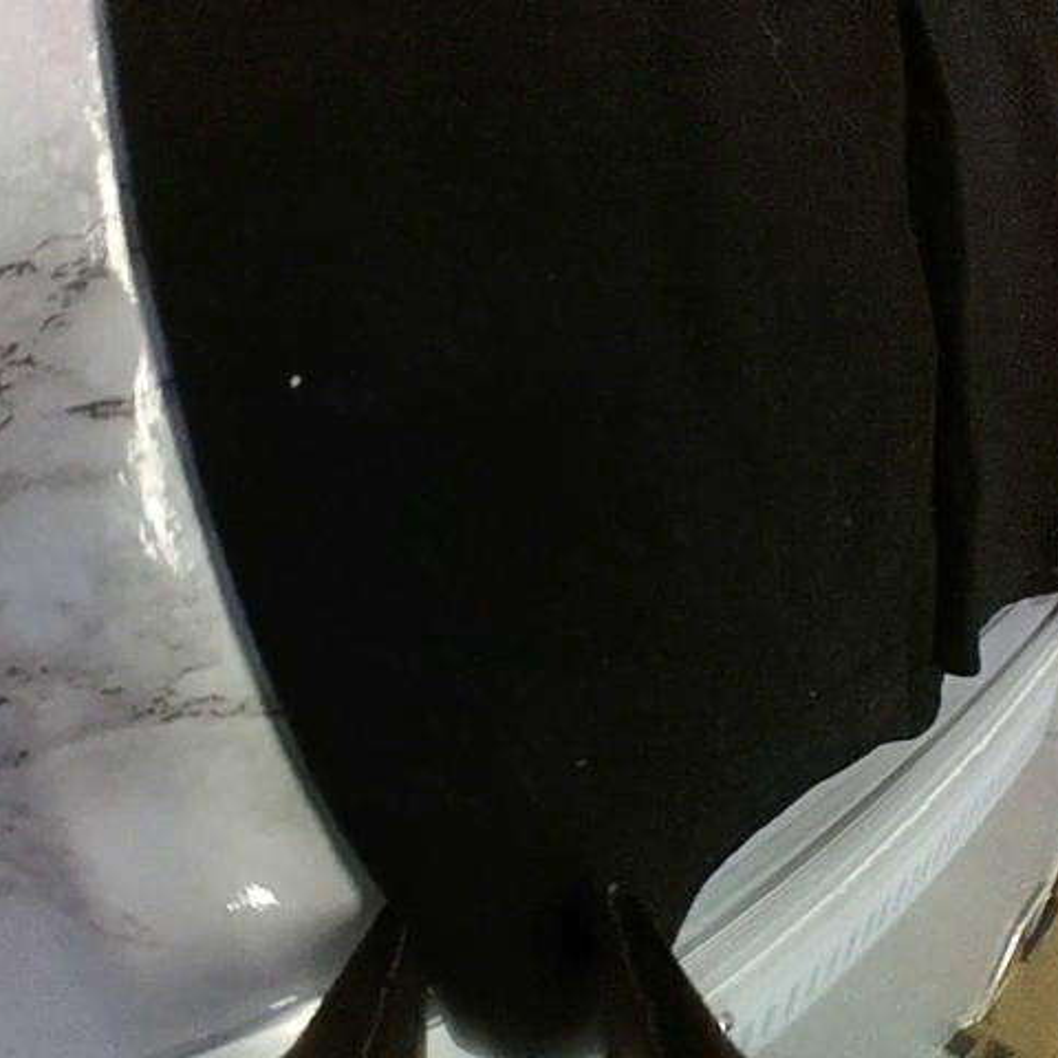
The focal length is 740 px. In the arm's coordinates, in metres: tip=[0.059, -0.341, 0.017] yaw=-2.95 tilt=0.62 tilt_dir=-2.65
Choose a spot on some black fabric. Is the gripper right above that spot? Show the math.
Black fabric: pixel (567, 309)
Going straight down, the gripper lands at: (496, 914)
Offset right in the image ≈ 0.017 m
Offset up in the image ≈ 0.080 m
Image right, in the arm's axes = (cos(yaw), sin(yaw)) = (cos(-2.95), sin(-2.95)) = (-0.982, -0.190)
Image up, in the arm's axes = (-sin(yaw), cos(yaw)) = (0.190, -0.982)
Move = offset right × image right + offset up × image up = 0.017 × (-0.982, -0.190) + 0.080 × (0.190, -0.982) = (-0.001, -0.082) m
Goal = tip + move = (0.059, -0.341) + (-0.001, -0.082) = (0.058, -0.423) m
Length of the move = √((-0.001)² + (-0.082)²) = 0.082 m
Lined up (within 0.02 m)? 0.082 ≥ 0.02, so no
